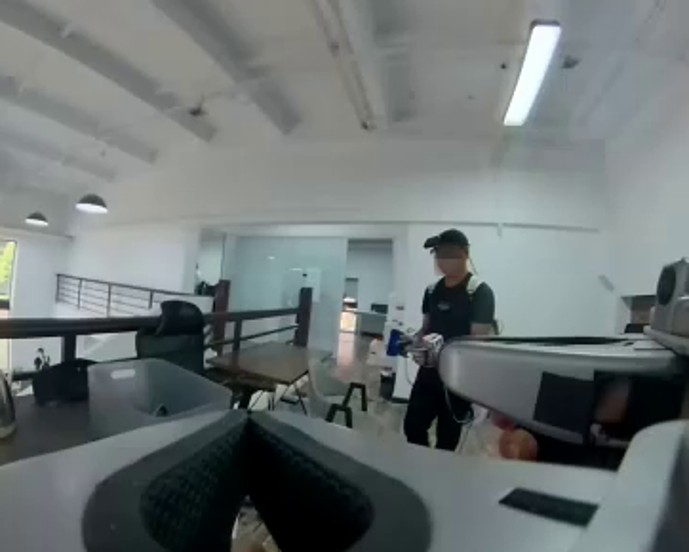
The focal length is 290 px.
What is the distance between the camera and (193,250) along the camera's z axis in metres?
4.468

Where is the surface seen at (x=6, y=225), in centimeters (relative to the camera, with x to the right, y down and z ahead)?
(-677.6, -107.3, 317.4)

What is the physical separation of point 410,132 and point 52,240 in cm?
764.4

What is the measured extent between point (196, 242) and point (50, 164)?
137.20 inches

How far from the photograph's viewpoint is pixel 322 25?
6.458ft

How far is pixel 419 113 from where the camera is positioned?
136.21 inches

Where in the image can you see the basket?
[149,393]

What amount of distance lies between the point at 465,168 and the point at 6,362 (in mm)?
9686

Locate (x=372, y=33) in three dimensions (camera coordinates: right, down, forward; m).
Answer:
(0.388, -2.067, 2.137)

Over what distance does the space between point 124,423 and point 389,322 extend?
14.630 feet

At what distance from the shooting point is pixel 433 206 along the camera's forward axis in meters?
3.622

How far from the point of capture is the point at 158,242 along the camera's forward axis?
14.502 feet

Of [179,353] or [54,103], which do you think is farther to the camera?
[54,103]

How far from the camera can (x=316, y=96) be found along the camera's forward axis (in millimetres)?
3268

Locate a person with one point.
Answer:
(446, 305)

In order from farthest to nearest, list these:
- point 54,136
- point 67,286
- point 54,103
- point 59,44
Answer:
point 67,286, point 54,136, point 54,103, point 59,44

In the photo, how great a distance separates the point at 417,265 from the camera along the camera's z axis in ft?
13.881

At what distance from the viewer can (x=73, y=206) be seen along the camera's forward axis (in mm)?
4534

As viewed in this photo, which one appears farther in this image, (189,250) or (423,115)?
(189,250)
